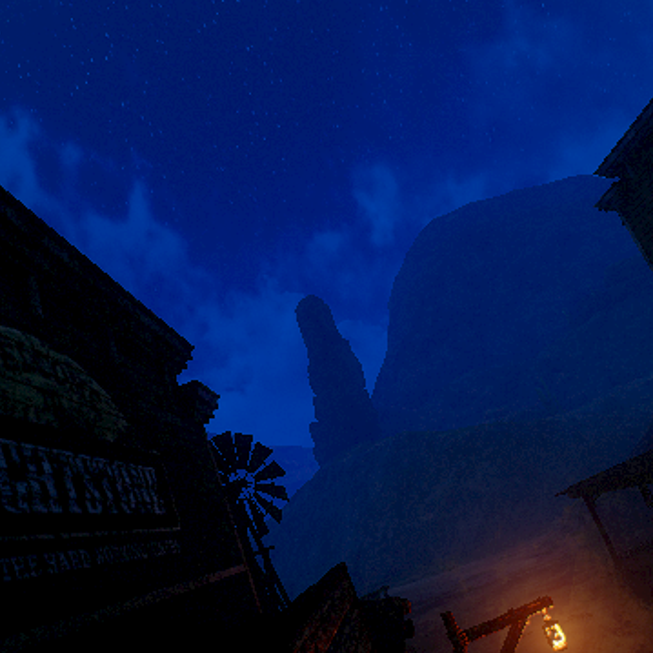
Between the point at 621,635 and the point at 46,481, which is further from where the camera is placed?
the point at 621,635

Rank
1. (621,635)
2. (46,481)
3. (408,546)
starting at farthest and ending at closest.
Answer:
1. (408,546)
2. (621,635)
3. (46,481)

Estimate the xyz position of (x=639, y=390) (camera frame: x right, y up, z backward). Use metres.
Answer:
(34.17, -7.24, -63.65)

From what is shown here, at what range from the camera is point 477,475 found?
50.9 meters

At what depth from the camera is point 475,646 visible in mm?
19373

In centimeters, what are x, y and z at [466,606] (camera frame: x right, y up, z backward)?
(659, -1325, -2667)

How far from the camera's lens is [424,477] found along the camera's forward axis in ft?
182

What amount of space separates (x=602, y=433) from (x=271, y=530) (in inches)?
1698

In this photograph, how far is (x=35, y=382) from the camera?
536 centimetres

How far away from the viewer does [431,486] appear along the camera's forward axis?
53.5 meters

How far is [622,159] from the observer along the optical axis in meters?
18.7

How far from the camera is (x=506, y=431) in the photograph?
55.8 metres

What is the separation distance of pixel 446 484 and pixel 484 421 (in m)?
29.2

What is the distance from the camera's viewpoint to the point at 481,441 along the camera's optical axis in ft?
178

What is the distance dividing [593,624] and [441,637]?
23.9ft

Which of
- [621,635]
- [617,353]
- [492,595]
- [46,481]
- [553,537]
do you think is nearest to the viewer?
[46,481]

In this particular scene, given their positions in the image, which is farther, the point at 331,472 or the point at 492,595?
the point at 331,472

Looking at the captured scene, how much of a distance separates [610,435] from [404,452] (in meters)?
20.0

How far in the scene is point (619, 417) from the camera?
188ft

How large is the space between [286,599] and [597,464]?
4262 cm

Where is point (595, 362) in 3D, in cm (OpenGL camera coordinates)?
(3513, -510, -7619)

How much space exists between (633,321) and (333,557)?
4717cm

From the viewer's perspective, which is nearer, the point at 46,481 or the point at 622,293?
the point at 46,481
